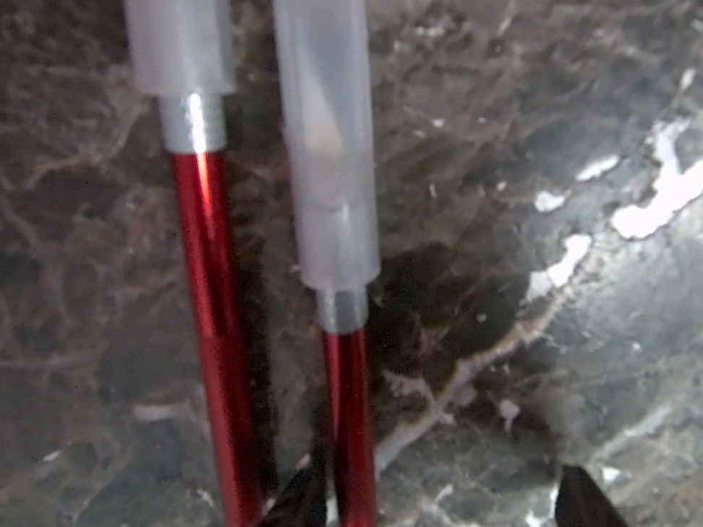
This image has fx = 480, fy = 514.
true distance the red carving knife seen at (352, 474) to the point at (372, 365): 19 millimetres.
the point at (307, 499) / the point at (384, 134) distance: 61 millimetres.
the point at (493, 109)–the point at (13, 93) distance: 73 millimetres.
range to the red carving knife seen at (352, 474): 95 millimetres.
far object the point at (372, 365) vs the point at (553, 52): The point at (372, 365).
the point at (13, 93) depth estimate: 82 millimetres.
